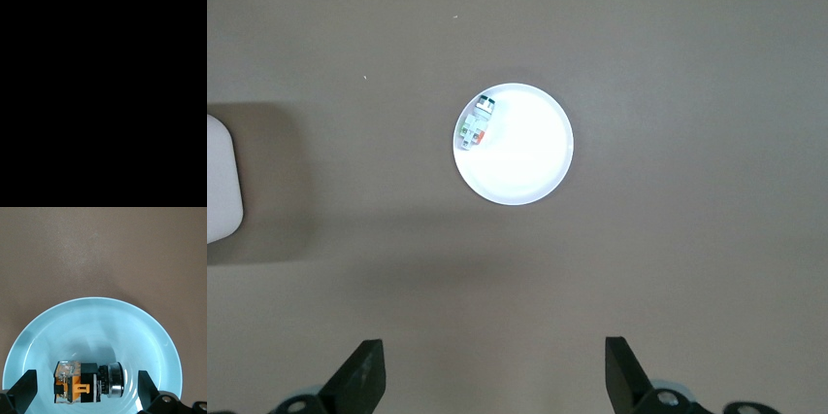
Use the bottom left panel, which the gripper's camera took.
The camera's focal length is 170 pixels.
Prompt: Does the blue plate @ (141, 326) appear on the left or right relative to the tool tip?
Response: Should be right.

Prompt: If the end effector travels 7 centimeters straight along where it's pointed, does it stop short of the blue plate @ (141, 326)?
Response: no

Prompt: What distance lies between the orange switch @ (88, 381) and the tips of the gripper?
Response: Approximately 0.2 centimeters.

